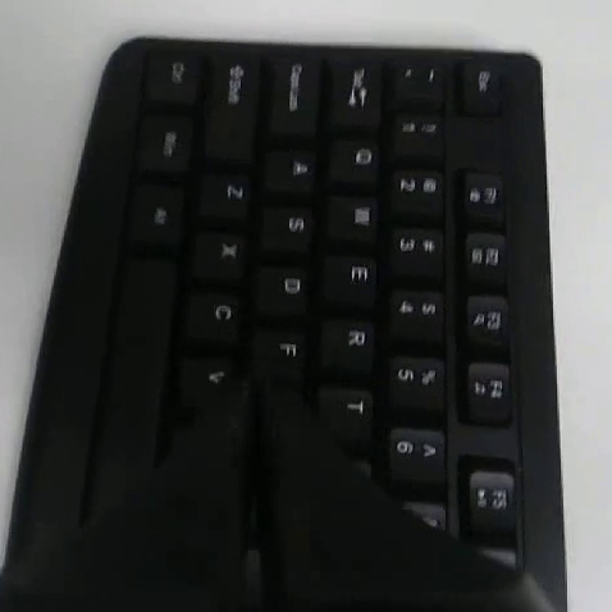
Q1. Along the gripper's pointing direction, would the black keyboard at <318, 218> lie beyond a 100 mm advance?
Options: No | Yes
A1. No

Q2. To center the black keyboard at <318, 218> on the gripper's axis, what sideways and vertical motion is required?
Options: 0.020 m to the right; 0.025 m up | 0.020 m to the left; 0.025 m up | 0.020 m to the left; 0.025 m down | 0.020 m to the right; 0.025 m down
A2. 0.020 m to the right; 0.025 m up

